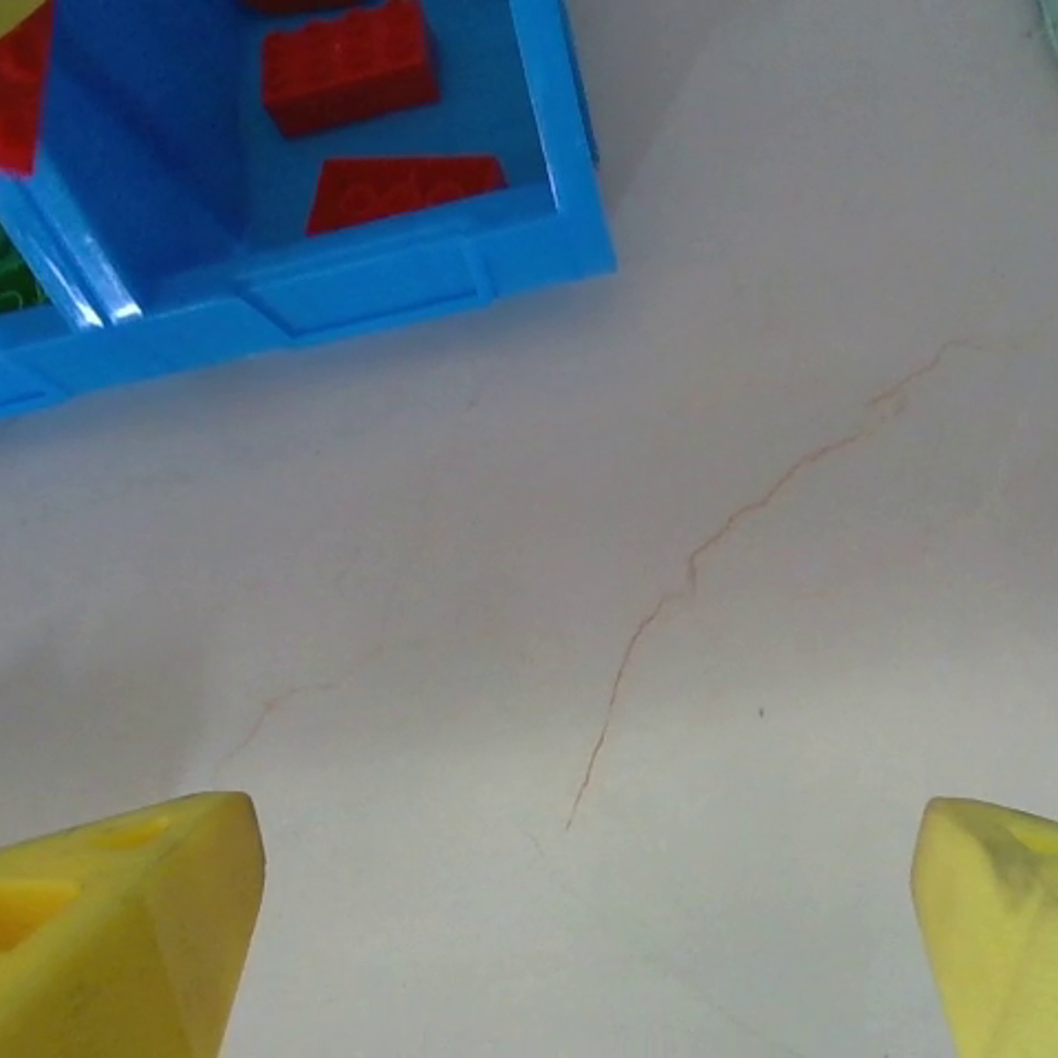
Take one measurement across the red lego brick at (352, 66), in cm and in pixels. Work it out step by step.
Actual size ≈ 6.4 cm
Edge pixels: (262, 89), (429, 47)
Apparent size = sqrt((429 - 262)^2 + (89 - 47)^2) = 172 px
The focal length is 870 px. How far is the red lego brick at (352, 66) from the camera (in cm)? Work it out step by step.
Depth = focal length * actual size / apparent size = 870 * 6.4 / 172 = 32.4 cm
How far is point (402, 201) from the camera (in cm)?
29.3
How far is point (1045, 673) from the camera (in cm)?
23.4
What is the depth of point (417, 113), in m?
0.328
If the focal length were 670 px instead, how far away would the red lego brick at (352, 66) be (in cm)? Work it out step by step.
Depth = focal length * actual size / apparent size = 670 * 6.4 / 172 = 24.9 cm
